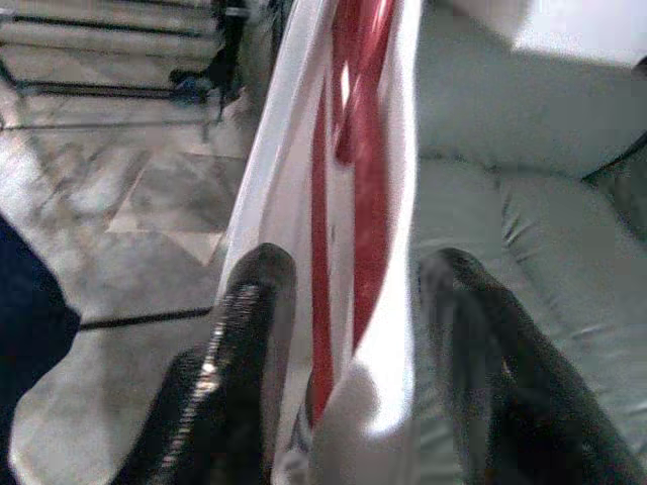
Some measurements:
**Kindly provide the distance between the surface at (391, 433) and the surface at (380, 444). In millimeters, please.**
about 3 millimeters

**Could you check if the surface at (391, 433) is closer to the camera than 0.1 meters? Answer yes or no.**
yes

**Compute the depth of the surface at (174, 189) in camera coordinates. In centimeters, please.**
about 107.7 centimeters

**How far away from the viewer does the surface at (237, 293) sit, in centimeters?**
about 7.3 centimeters

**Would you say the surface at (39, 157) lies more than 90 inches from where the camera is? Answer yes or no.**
no

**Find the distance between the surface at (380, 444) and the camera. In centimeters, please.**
about 7.2 centimeters

